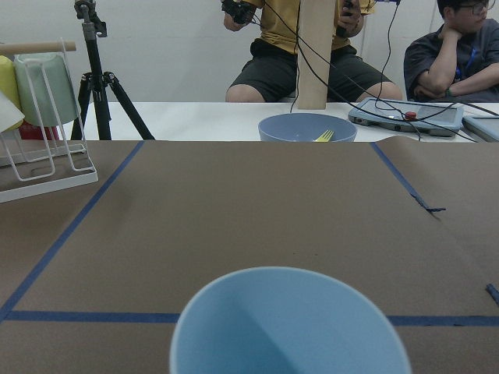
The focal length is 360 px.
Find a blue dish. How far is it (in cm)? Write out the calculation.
Pixel: (290, 126)
Opposite edges: (258, 127), (355, 127)
Size in the image = 355 - 258 = 97 px
Physical size ≈ 19.7 cm
Distance = focal length · physical size / size in the image = 360 · 19.7 / 97 = 73.1 cm
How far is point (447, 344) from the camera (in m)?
0.26
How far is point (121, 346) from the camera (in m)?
0.26
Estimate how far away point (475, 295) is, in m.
0.30
